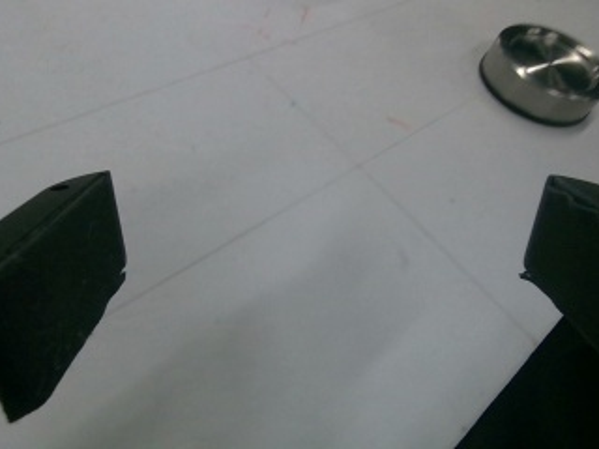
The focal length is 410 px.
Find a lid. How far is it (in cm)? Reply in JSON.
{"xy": [545, 75], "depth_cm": 23.6}
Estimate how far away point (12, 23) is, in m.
0.21
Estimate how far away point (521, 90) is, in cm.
23.3
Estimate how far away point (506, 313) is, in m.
0.17
